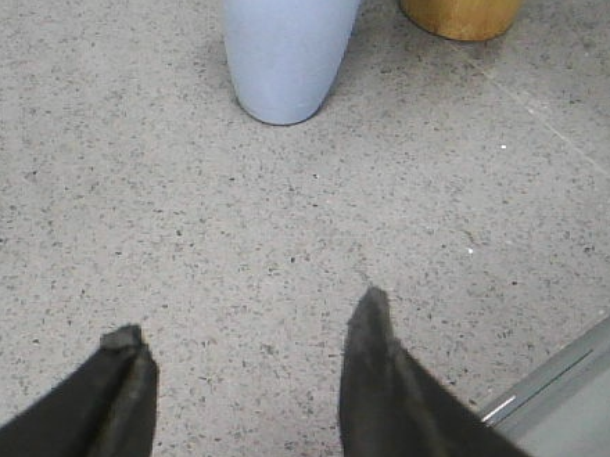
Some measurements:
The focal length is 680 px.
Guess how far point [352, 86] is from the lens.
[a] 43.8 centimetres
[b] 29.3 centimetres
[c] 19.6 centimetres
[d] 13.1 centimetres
a
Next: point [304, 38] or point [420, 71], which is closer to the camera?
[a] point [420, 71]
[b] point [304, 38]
b
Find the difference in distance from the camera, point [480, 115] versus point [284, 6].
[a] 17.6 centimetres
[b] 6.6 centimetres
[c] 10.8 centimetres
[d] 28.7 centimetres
c
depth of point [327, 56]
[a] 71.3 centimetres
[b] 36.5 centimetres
b
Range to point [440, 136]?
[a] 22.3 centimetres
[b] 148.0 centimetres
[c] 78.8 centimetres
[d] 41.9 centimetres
d
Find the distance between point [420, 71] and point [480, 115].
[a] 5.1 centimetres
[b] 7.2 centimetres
a
